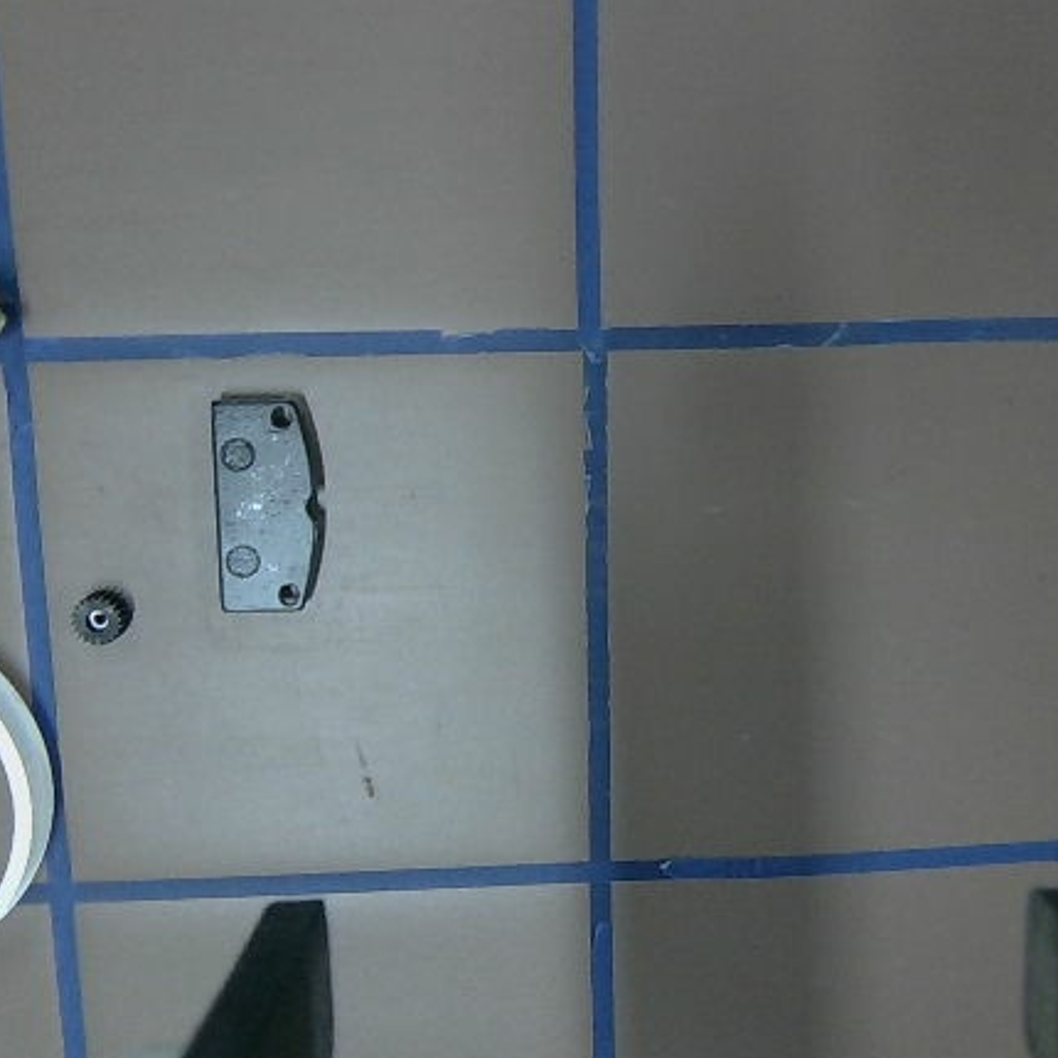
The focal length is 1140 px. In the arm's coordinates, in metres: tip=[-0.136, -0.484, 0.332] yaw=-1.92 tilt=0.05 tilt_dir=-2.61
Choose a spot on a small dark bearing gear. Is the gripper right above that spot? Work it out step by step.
Small dark bearing gear: at (102, 613)
Where the gripper would land: (582, 535)
Offset right in the image ~ -0.205 m
Offset up in the image ~ -0.030 m
Image right, in the arm's axes = (cos(yaw), sin(yaw)) = (cos(-1.92), sin(-1.92)) = (-0.342, -0.940)
Image up, in the arm's axes = (-sin(yaw), cos(yaw)) = (0.940, -0.342)
Move = offset right * image right + offset up * image up = -0.205 * (-0.342, -0.940) + (-0.030) * (0.940, -0.342) = (0.042, 0.203) m
Target = tip + move = (-0.136, -0.484) + (0.042, 0.203) = (-0.094, -0.281) m
Length of the move = sqrt(0.042**2 + 0.203**2) = 0.207 m
Lined up (within 0.02 m)? 0.207 >= 0.02, so no
